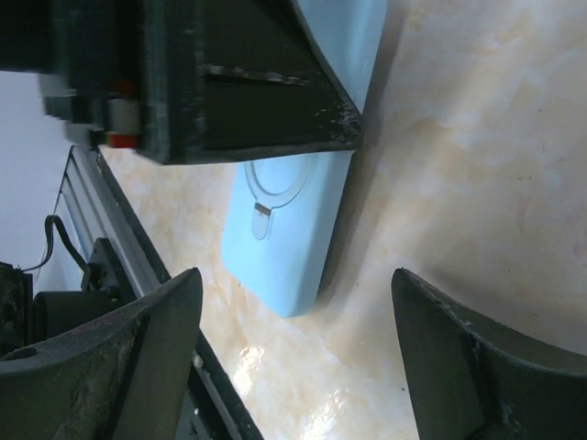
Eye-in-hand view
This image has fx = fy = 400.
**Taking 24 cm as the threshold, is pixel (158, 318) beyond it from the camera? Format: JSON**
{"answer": false}

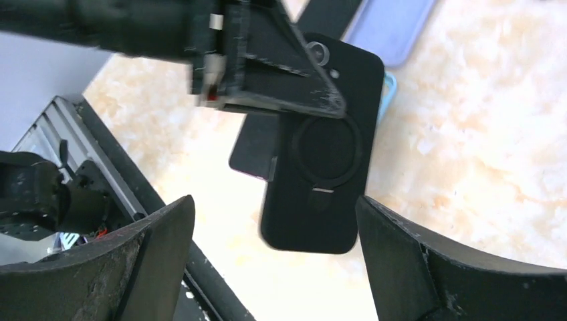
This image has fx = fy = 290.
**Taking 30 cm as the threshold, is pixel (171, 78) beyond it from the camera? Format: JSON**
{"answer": true}

